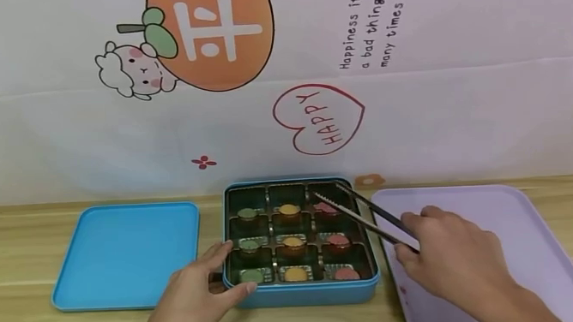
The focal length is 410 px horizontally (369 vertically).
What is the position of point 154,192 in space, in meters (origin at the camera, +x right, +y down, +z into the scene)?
(-0.208, 0.056, 0.622)

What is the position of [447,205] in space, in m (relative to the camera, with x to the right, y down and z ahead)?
(0.212, 0.066, 0.573)

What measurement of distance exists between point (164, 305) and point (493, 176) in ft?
1.753

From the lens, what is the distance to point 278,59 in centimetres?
44.3

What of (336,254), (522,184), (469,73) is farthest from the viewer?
(522,184)

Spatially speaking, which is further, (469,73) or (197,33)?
(469,73)

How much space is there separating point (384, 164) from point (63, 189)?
1.601 ft

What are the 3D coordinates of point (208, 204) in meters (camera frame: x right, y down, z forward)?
(-0.125, 0.078, 0.641)

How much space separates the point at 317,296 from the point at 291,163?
0.211 m

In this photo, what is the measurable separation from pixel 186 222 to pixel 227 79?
24.7 centimetres

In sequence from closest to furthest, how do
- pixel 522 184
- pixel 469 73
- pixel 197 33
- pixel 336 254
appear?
pixel 197 33 → pixel 469 73 → pixel 336 254 → pixel 522 184

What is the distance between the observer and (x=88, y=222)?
0.573 metres

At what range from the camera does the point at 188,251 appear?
21.32 inches

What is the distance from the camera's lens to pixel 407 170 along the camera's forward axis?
0.640 meters

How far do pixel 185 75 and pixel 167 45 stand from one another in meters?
0.044

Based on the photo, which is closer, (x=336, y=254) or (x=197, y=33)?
(x=197, y=33)

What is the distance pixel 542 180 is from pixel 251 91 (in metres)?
0.492

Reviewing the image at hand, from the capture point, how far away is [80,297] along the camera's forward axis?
1.574 ft

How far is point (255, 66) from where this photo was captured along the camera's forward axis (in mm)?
445

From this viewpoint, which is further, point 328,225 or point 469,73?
point 328,225

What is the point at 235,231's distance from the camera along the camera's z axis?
56.4 cm

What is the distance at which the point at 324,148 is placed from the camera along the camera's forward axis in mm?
570

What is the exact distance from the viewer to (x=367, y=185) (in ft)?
2.154
